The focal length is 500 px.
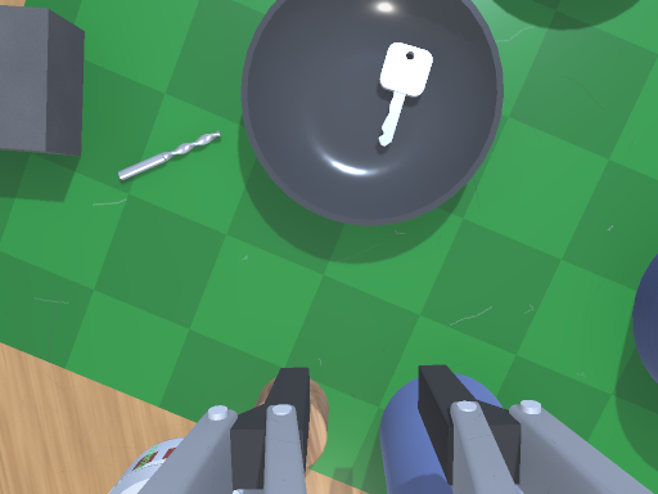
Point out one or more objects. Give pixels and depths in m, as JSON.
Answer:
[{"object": "block", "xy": [40, 81], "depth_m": 0.227}, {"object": "key", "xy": [402, 81], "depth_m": 0.243}, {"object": "bowl", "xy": [345, 104], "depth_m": 0.251}]

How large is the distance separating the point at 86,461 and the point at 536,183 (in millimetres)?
288

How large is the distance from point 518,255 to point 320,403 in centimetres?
12.8

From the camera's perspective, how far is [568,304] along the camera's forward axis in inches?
10.33

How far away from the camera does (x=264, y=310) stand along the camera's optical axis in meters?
0.268

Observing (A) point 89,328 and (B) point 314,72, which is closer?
(B) point 314,72

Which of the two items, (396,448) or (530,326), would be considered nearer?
(396,448)

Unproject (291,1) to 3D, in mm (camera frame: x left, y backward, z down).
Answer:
(17, -226, -111)

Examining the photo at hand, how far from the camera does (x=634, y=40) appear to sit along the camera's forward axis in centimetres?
24.7

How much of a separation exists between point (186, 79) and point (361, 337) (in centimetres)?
16.3

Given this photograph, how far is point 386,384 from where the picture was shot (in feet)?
0.886

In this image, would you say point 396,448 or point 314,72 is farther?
point 314,72

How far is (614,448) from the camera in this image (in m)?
0.270

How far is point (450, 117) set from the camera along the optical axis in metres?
0.246

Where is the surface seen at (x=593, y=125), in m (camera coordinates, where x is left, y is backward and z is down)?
(-0.134, -0.252, -0.061)

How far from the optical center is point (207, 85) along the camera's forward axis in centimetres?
25.6

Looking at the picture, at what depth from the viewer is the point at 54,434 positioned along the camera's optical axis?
11.00 inches
